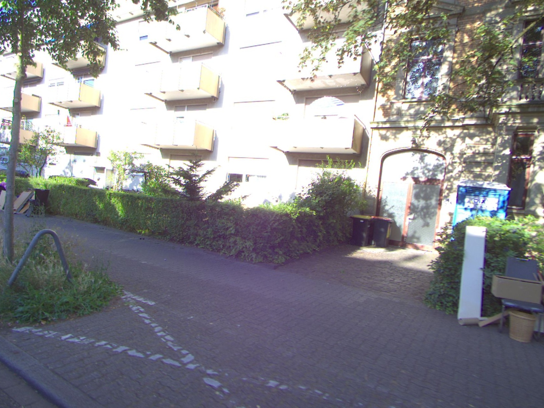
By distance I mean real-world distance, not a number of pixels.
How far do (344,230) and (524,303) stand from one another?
25.1 feet

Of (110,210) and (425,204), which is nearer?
(110,210)

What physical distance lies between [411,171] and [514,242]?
26.4 feet

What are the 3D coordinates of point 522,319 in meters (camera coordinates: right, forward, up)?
(3.22, 4.45, -1.43)

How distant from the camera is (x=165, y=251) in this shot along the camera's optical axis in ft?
25.8

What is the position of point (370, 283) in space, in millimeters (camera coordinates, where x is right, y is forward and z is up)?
(1962, 6780, -1538)

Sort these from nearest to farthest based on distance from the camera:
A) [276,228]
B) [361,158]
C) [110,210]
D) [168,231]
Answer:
[276,228], [168,231], [110,210], [361,158]

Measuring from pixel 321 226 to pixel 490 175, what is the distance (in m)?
6.18

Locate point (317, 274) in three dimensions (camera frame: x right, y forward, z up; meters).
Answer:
(0.94, 7.01, -1.42)

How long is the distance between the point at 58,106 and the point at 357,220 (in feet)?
76.7

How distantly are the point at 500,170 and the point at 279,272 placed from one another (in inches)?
314

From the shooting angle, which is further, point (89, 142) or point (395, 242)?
point (89, 142)

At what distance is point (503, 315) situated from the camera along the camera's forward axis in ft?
16.1

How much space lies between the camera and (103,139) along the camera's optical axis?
22.4 m

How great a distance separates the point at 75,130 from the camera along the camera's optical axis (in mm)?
21397

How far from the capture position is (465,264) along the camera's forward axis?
17.9 ft

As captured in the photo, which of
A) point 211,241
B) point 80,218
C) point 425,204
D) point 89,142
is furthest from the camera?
point 89,142

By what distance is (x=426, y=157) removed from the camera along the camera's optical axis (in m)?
13.0

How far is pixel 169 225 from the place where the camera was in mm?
8908

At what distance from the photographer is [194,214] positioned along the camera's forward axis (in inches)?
339

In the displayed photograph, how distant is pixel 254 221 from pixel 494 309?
455 centimetres

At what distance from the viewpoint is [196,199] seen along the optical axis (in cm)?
930

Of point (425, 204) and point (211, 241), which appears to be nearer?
point (211, 241)
